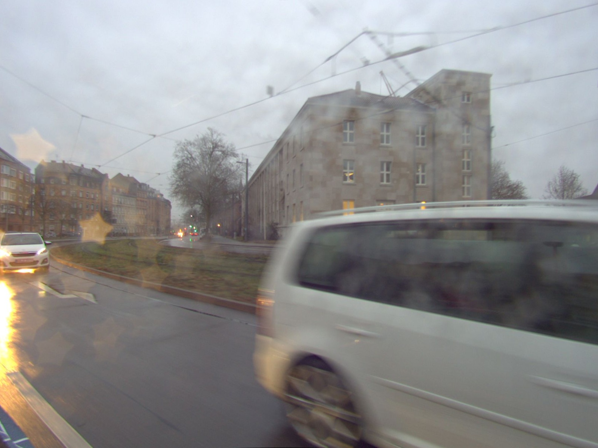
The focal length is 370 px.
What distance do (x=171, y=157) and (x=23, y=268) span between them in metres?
43.8

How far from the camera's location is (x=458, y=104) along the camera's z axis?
212cm

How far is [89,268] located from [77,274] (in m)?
0.77

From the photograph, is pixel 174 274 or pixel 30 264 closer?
pixel 174 274

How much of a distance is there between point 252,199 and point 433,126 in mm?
75231

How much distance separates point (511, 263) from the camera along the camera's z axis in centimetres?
186

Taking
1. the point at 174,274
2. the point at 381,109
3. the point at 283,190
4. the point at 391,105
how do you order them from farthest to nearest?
the point at 283,190
the point at 174,274
the point at 391,105
the point at 381,109

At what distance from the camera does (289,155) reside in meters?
41.0

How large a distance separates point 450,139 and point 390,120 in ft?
116

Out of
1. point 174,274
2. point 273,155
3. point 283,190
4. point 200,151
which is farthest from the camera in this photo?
point 200,151

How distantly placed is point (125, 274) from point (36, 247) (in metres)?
5.13

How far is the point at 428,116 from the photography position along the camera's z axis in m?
2.23

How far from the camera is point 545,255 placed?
1.78 m

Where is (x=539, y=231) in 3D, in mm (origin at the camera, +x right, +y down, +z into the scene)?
(1136, 33, 1805)

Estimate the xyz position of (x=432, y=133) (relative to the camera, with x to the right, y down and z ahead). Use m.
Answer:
(0.80, -0.53, 2.27)

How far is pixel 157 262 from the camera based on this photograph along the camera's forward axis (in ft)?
55.1

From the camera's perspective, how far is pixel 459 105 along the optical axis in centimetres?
197

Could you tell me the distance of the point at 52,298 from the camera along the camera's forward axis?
8149mm

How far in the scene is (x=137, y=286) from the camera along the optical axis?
9538 millimetres

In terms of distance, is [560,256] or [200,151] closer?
[560,256]

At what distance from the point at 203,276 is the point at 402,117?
9.44m

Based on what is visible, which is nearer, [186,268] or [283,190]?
[186,268]

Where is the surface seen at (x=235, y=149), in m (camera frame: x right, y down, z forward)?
(-9.73, -10.99, 56.11)
